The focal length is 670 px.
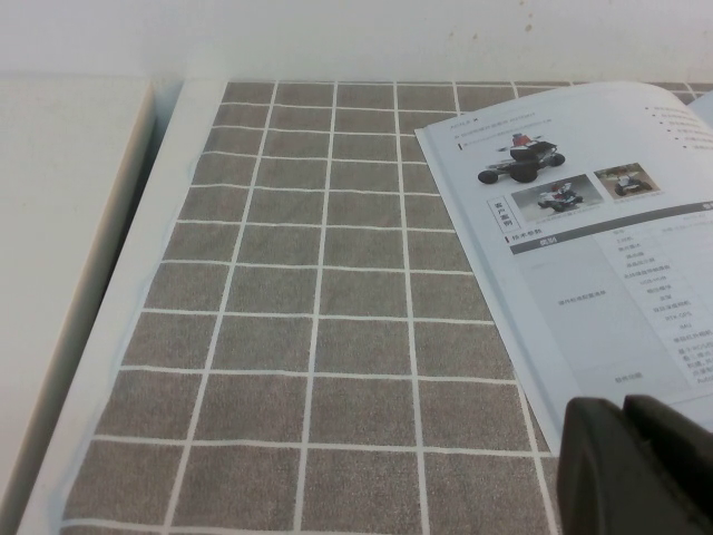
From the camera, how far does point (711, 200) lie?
1.434ft

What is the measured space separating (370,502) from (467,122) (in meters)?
0.332

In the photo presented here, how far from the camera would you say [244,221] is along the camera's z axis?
440mm

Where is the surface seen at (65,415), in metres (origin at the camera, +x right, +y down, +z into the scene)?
(-0.138, 0.067, 0.325)

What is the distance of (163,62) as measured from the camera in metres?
0.578

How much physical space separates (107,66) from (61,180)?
0.155 metres

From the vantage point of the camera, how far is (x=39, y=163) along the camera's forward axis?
1.608 feet

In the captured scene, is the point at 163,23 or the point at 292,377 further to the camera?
the point at 163,23

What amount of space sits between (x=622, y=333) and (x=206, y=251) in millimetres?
245

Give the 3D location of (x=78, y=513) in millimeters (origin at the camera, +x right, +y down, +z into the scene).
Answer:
(-116, 100, 286)

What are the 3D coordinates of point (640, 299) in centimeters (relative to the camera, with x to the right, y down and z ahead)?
(16.1, 1.3, 38.0)

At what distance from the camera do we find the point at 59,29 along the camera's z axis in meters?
0.559

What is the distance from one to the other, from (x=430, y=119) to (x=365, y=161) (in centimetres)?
8.0

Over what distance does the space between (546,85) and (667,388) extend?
0.327 m

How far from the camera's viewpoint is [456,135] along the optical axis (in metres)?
0.513

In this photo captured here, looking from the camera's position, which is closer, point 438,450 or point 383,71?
point 438,450

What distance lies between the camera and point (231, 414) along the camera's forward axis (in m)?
0.324

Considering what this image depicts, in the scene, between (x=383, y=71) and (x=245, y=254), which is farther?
(x=383, y=71)

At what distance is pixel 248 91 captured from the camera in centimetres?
57.2

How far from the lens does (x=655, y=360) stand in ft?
1.141

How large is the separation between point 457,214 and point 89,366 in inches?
9.53
